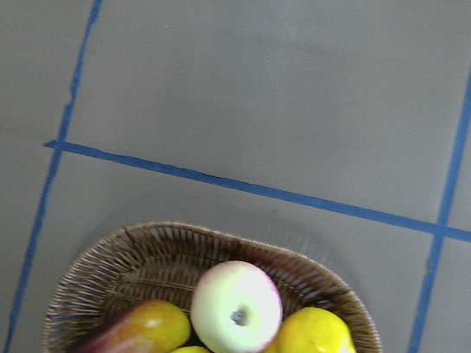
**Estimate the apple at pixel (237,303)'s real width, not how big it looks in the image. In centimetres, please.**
The real-world width of the apple at pixel (237,303) is close to 7.4 centimetres.

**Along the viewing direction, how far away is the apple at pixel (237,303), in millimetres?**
From the viewpoint of this photo, the apple at pixel (237,303) is 327 millimetres away.

